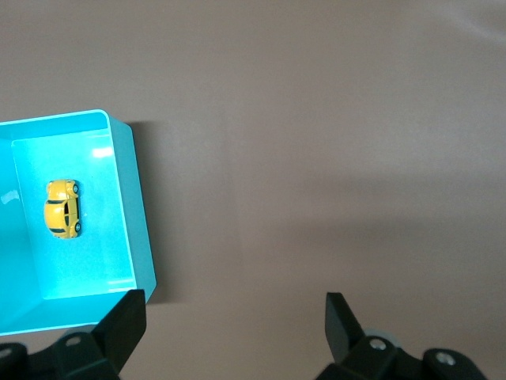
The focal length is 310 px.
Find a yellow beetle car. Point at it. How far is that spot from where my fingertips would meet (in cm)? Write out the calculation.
Where the fingertips would meet: at (236, 309), depth ~ 16.4 cm
Yellow beetle car: at (62, 203), depth ~ 51.7 cm
Ahead = object depth - fingertip depth = 51.7 - 16.4 = 35.3 cm
Right of the fingertips ~ -31.8 cm
Down from the fingertips ~ -4.4 cm
Straight-line distance = sqrt(ahead**2 + right**2 + down**2) = sqrt(35.3**2 + (-31.8)**2 + (-4.4)**2) = 47.7 cm
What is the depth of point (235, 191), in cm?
54.6
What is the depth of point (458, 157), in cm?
53.5
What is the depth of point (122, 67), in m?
0.53
